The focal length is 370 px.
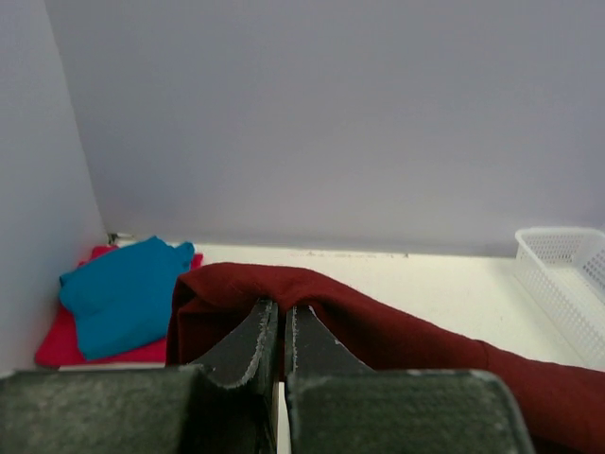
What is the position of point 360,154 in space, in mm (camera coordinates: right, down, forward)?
(104, -151, 739)

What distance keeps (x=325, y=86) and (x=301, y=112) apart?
6.3cm

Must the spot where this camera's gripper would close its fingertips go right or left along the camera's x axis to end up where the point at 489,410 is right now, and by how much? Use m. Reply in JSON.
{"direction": "right", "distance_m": 0.024}

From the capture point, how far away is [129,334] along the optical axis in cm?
57.2

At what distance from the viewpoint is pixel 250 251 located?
825mm

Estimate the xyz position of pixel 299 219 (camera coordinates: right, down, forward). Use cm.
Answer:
(-2.1, -2.3, 82.9)

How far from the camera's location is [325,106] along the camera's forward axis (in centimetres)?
67.1

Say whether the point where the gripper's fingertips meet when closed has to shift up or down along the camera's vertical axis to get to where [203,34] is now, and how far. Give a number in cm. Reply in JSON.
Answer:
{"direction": "up", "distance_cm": 33.8}

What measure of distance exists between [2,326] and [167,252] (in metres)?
0.272

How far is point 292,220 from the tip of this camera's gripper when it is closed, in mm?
684

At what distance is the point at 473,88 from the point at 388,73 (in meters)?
0.165

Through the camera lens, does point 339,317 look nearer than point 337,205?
Yes

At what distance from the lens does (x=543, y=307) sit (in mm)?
793

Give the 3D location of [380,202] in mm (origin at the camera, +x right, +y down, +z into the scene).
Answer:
(159, -60, 817)

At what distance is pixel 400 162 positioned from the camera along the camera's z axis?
757 mm

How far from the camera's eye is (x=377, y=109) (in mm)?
682

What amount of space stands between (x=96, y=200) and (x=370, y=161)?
1.871 feet

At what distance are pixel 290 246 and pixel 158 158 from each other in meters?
0.346

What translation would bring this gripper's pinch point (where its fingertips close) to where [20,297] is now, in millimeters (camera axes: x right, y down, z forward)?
(-408, 73, 377)

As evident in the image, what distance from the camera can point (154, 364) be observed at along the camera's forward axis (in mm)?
589

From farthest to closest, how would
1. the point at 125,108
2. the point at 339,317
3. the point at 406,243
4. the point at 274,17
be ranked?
the point at 406,243 > the point at 125,108 > the point at 274,17 > the point at 339,317

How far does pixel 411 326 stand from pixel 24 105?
0.606m

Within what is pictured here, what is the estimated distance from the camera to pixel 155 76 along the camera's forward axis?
0.618 metres

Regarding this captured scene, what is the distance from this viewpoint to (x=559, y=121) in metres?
0.725

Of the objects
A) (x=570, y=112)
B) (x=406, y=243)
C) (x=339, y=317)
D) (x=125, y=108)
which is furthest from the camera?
(x=406, y=243)

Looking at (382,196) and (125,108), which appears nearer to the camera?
(125,108)

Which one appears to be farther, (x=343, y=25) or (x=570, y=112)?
(x=570, y=112)
